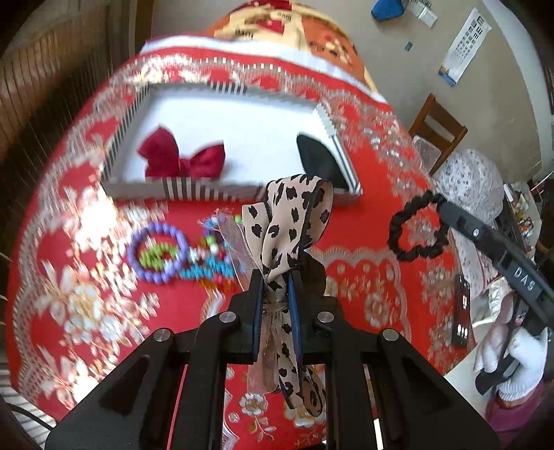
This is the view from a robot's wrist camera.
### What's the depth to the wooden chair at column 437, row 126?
0.813 metres

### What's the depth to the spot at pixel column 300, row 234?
0.104 metres

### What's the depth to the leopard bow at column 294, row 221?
0.107 metres

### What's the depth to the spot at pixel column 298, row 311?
0.083 metres

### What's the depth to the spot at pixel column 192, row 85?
0.289 metres

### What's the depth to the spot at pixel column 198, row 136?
0.277 metres

